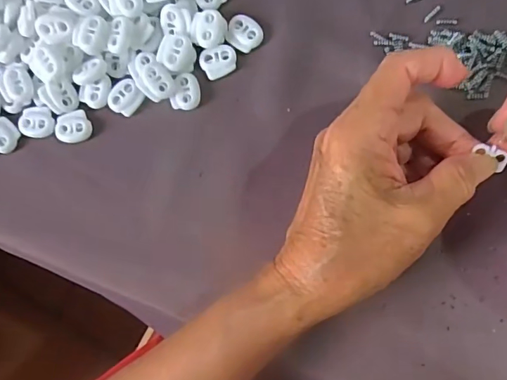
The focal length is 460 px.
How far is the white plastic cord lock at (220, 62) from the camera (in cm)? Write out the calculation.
Endpoints: (200, 67), (236, 55)
Real size ≈ 2.3 cm
Size in pixels = √((236 − 200)² + (67 − 55)²) = 38 px
Depth = focal length × real size / size in pixels = 460 × 2.3 / 38 = 27.8 cm
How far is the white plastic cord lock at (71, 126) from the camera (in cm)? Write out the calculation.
Endpoints: (54, 127), (92, 127)
Real size ≈ 2.4 cm
Size in pixels = 92 − 54 = 38 px
Depth = focal length × real size / size in pixels = 460 × 2.4 / 38 = 29.1 cm
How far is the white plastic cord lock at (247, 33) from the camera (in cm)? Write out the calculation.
Endpoints: (229, 22), (260, 44)
Real size ≈ 2.3 cm
Size in pixels = √((260 − 229)² + (44 − 22)²) = 38 px
Depth = focal length × real size / size in pixels = 460 × 2.3 / 38 = 27.8 cm
